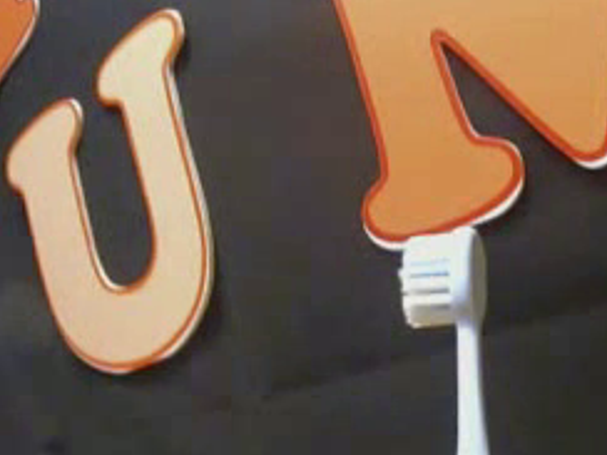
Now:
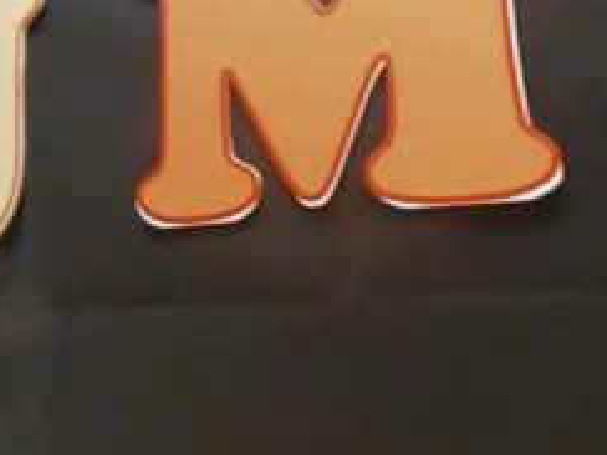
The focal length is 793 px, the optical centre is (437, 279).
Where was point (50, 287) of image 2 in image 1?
[278, 367]
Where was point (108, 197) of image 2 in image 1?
[324, 235]
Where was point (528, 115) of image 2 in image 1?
out of view
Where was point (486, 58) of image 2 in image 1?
out of view
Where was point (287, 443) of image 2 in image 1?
out of view
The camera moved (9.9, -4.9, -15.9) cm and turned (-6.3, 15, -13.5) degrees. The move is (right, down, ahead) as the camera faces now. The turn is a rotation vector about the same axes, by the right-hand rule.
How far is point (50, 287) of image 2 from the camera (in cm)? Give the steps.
Match in image 1: (278, 367)
Lens distortion: too large to triangulate
Depth: about 69.2 cm
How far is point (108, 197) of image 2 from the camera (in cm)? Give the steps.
Match in image 1: (324, 235)
Lens distortion: too large to triangulate
Depth: about 66.9 cm
